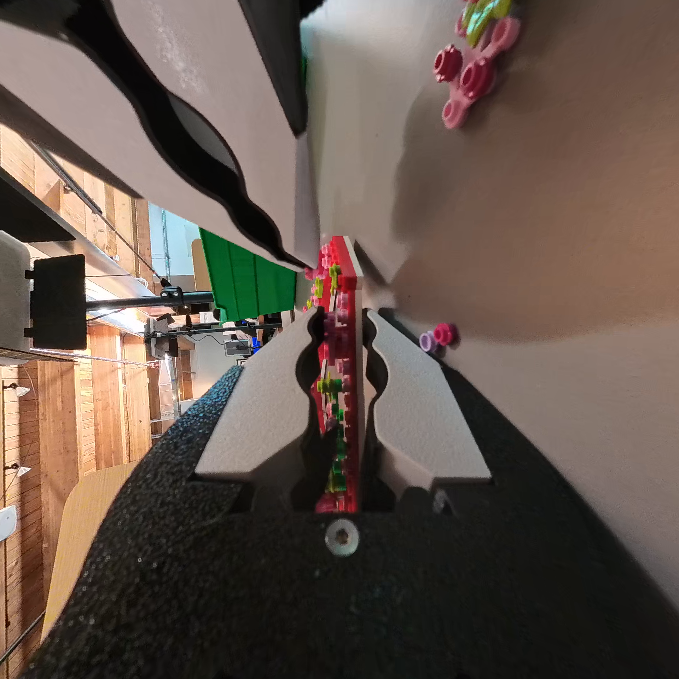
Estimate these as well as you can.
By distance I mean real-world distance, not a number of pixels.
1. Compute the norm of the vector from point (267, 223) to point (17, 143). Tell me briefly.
About 5610 mm, straight-line.
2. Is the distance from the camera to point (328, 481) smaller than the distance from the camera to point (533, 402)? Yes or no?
no
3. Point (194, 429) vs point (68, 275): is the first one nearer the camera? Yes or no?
yes
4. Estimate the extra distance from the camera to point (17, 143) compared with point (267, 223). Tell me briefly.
Approximately 3331 mm.
